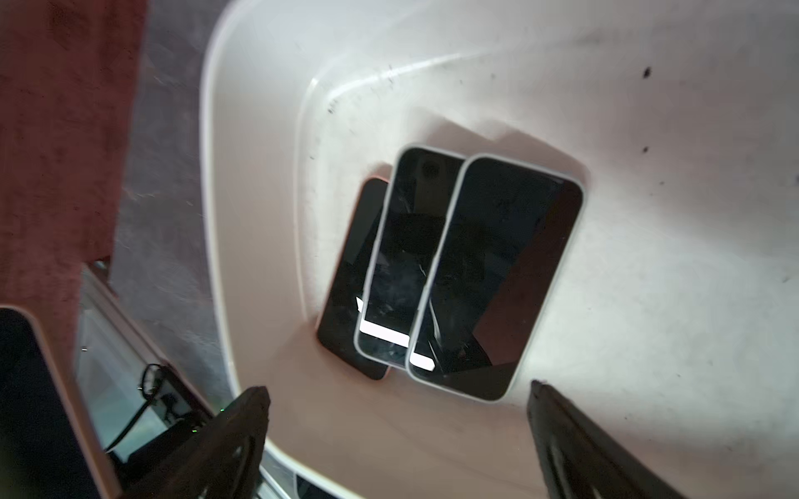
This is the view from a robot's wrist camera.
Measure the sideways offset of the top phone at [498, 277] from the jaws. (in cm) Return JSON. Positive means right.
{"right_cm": 6.7}
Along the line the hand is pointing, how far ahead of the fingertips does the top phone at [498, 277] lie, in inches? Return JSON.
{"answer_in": 3.7}
